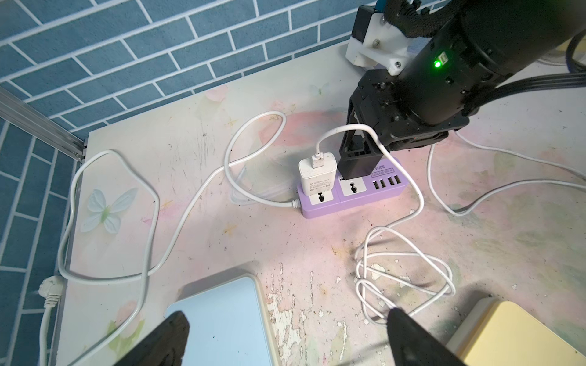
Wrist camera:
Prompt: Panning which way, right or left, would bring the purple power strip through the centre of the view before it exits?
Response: Right

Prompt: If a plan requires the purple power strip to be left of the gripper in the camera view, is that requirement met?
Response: No

